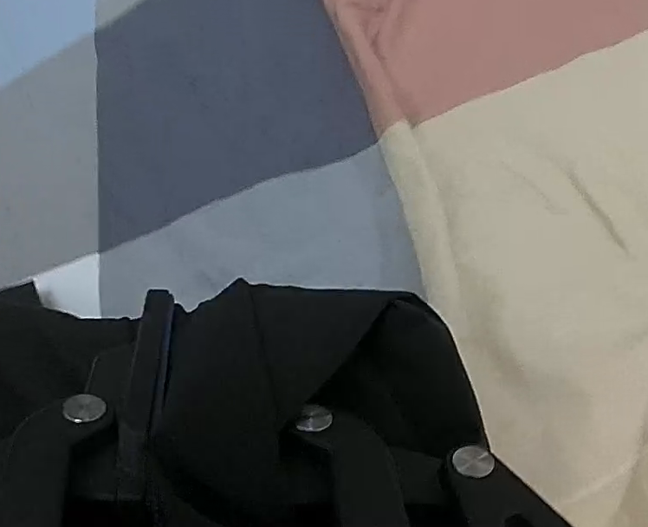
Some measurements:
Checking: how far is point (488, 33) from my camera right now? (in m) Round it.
I'd estimate 0.26 m.
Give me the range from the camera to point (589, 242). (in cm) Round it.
22 cm.
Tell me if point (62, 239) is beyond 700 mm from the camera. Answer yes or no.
No
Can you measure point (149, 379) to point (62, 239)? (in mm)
Just about 232 mm.
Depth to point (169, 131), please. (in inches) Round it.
It's roughly 12 in from the lens.
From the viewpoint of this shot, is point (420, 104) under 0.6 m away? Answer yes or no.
Yes
